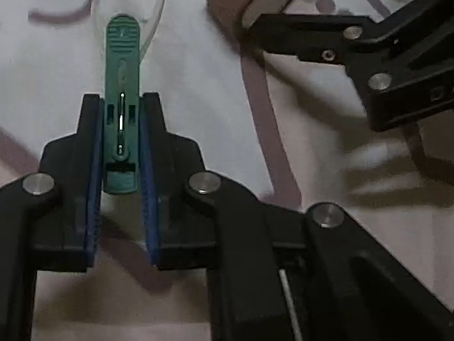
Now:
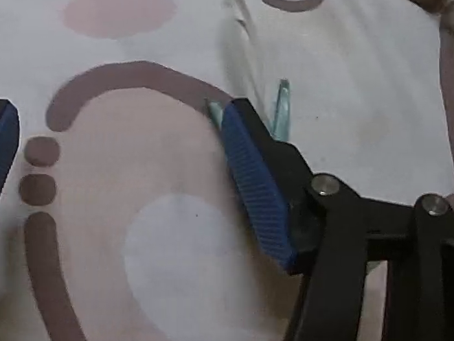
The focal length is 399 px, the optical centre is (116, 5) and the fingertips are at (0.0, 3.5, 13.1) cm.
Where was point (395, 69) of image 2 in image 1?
[180, 71]
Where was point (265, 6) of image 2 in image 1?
[31, 24]
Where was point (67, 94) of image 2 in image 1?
out of view
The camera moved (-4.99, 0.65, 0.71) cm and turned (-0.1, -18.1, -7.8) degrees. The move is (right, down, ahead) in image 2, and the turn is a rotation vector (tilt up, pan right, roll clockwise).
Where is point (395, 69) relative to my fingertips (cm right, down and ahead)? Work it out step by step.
Same point in image 1: (180, 71)
Lens distortion: too large to triangulate
Estimated depth ≈ 14.5 cm
Right of the camera ≈ 12.5 cm
Down from the camera ≈ 2.8 cm
Offset = (right, down, depth) − fingertips = (12.5, 2.8, 14.5) − (0.0, 3.5, 13.1) = (12.5, -0.7, 1.4) cm
Would closing now pinch that exact spot? no
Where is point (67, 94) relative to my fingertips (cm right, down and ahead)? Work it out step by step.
Same point in image 1: out of view, so can't triangulate
Estimated depth ≈ 15.1 cm
Right of the camera = (x − centre x) × depth / focal length = (67 − 116) × 15.1 / 399 = -1.9 cm
Down from the camera = (y − centre y) × depth / focal length = (94 − 5) × 15.1 / 399 = 3.4 cm
Offset = (right, down, depth) − fingertips = (-1.9, 3.4, 15.1) − (0.0, 3.5, 13.1) = (-1.9, -0.1, 2.0) cm
Would closing now pinch that exact spot? no
